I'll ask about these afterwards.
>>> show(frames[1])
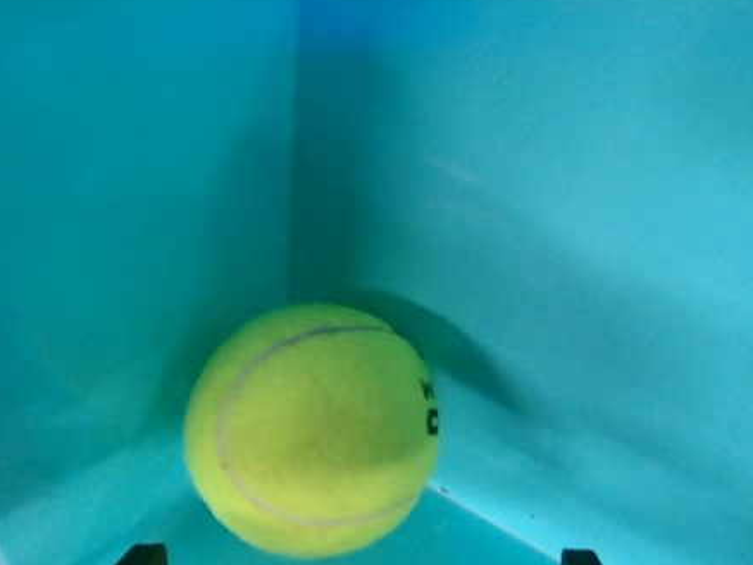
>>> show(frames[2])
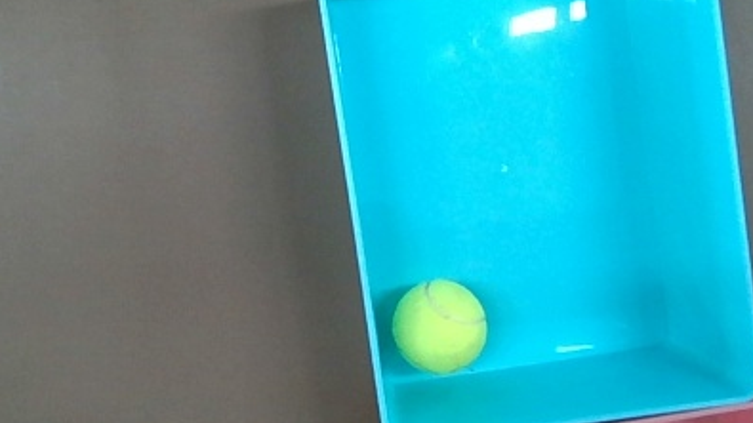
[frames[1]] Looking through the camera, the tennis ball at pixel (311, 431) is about 15.4 centimeters away.
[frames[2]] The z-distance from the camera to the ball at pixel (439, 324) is 50.6 centimeters.
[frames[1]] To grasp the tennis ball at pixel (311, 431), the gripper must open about 6.3 centimeters.
